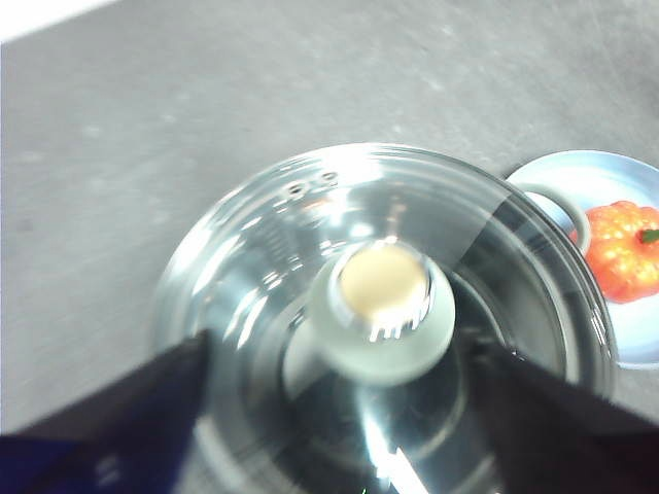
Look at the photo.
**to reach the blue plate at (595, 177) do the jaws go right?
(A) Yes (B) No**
A

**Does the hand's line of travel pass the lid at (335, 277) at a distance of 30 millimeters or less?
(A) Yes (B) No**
A

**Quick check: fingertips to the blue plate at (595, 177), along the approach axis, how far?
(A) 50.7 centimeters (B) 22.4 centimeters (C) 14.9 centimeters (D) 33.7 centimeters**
D

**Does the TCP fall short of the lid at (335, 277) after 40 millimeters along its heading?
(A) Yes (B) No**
A

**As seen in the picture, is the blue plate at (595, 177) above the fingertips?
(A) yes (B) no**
A

